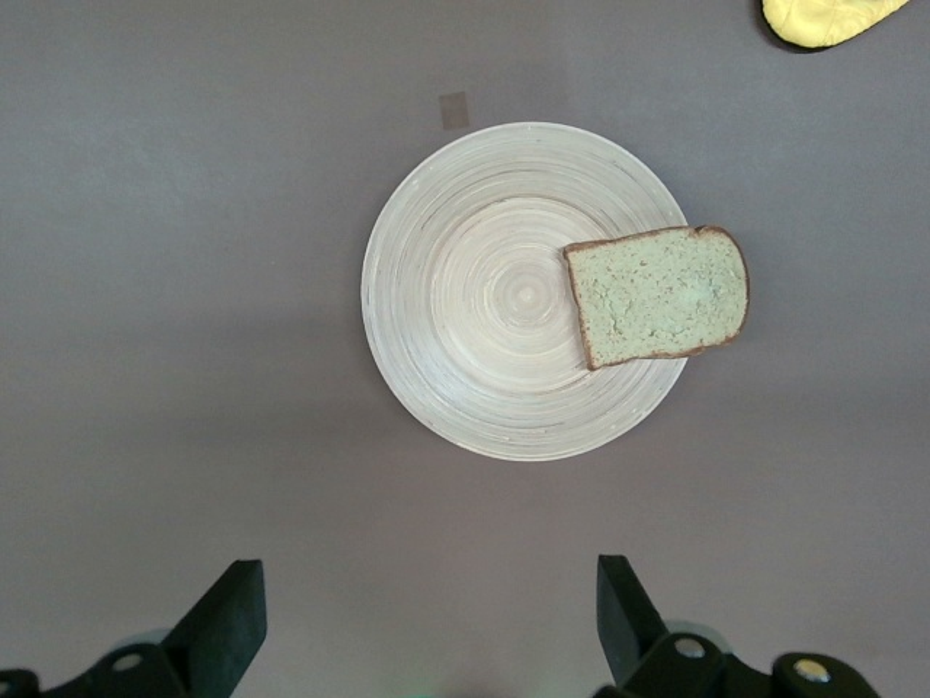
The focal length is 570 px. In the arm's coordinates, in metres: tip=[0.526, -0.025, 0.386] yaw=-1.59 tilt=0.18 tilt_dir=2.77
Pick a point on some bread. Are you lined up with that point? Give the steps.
Bread: at (660, 294)
Spot straight below the gripper: (483, 318)
Offset right in the image ~ 0.152 m
Offset up in the image ~ 0.028 m
Image right, in the arm's axes = (cos(yaw), sin(yaw)) = (cos(-1.59), sin(-1.59)) = (-0.019, -1.000)
Image up, in the arm's axes = (-sin(yaw), cos(yaw)) = (1.000, -0.019)
Move = offset right * image right + offset up * image up = 0.152 * (-0.019, -1.000) + 0.028 * (1.000, -0.019) = (0.025, -0.153) m
Goal = tip + move = (0.526, -0.025) + (0.025, -0.153) = (0.551, -0.178) m
Distance to move = sqrt(0.025**2 + (-0.153)**2) = 0.155 m
Lined up (within 0.02 m)? 0.155 >= 0.02, so no
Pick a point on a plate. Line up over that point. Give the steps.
Plate: at (470, 313)
Spot straight below the gripper: (483, 318)
Offset right in the image ~ -0.013 m
Offset up in the image ~ 0.005 m
Image right, in the arm's axes = (cos(yaw), sin(yaw)) = (cos(-1.59), sin(-1.59)) = (-0.019, -1.000)
Image up, in the arm's axes = (-sin(yaw), cos(yaw)) = (1.000, -0.019)
Move = offset right * image right + offset up * image up = -0.013 * (-0.019, -1.000) + 0.005 * (1.000, -0.019) = (0.005, 0.013) m
Goal = tip + move = (0.526, -0.025) + (0.005, 0.013) = (0.531, -0.012) m
Distance to move = sqrt(0.005**2 + 0.013**2) = 0.014 m
Lined up already (within 0.02 m)? 0.014 < 0.02, so yes
